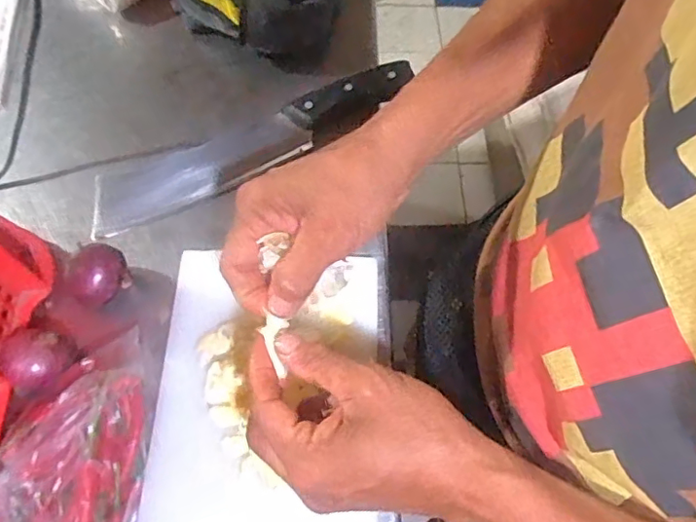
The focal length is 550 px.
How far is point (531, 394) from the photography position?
0.314 meters

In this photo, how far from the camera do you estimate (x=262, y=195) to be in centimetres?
29.7

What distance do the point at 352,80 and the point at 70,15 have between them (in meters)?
0.315

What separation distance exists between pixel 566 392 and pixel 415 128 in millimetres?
162

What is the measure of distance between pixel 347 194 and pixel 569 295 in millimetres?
126

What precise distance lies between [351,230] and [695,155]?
0.521ft

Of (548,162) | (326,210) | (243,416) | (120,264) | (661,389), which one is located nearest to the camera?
(661,389)

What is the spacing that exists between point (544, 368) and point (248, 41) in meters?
0.390

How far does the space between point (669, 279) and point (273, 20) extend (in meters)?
0.410

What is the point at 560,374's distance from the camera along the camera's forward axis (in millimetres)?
286

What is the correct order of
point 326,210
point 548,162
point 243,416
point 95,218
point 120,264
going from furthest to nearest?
point 95,218 → point 120,264 → point 243,416 → point 548,162 → point 326,210

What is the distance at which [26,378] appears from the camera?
0.357m

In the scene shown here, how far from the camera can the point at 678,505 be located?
0.243m

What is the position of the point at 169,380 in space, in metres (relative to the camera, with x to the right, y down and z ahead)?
(-0.124, 0.083, 0.383)

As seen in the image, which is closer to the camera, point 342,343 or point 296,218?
point 296,218

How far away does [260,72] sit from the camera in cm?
51.5

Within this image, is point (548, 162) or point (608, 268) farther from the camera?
point (548, 162)

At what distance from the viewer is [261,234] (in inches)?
12.14

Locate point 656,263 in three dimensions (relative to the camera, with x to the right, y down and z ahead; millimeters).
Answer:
(133, 1, 239)

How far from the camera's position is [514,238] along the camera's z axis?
1.096 ft

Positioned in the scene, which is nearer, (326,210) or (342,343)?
(326,210)

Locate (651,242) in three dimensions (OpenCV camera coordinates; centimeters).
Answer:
(13.2, -0.8, 24.0)

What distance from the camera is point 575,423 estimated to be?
0.281m
